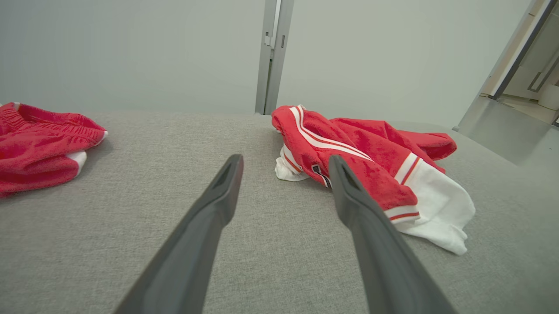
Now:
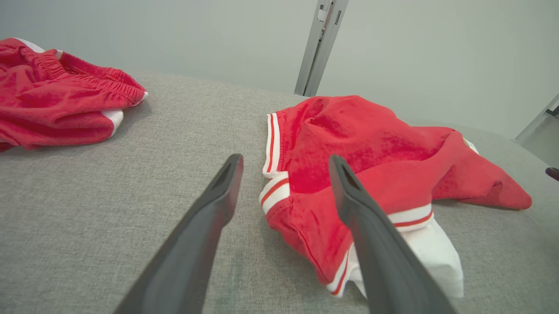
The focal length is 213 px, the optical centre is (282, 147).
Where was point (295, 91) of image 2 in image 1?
[255, 110]
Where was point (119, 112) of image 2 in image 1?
[83, 153]
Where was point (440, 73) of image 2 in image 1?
[380, 78]
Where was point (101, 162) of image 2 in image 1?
[70, 199]
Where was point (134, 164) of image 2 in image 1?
[101, 196]
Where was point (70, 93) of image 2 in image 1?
[35, 142]
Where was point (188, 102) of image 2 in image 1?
[147, 135]
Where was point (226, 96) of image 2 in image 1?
[183, 125]
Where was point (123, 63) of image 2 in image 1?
[80, 104]
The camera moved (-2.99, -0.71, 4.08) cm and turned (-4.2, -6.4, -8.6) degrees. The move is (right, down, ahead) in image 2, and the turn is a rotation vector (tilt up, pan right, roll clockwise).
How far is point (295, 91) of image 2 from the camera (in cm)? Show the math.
Same point in image 1: (255, 110)
Lens distortion: small
Without the rotation = (255, 110) rotated by (4.2, 6.4, 8.6) degrees = (286, 92)
Parallax in x = 286 - 295 = -9 px, too small to triangulate
Estimated depth ≈ 72.3 cm
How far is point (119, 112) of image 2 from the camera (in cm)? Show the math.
Same point in image 1: (83, 153)
Lens distortion: too large to triangulate
Estimated depth ≈ 20.6 cm
